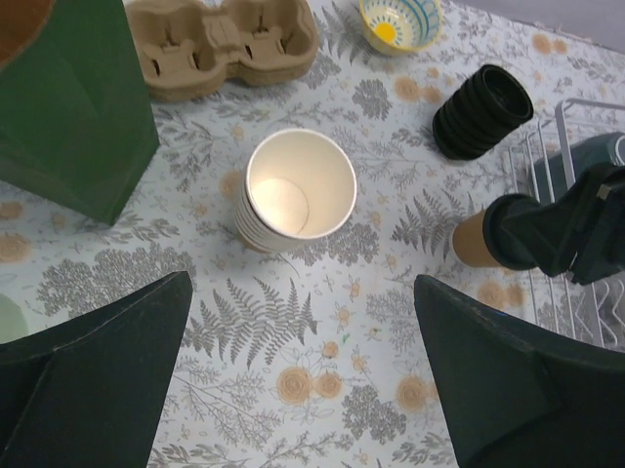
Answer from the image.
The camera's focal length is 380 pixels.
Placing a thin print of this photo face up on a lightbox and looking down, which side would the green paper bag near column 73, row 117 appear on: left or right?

Left.

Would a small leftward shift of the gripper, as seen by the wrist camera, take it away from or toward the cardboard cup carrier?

Toward.

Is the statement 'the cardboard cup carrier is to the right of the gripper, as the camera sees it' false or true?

False.

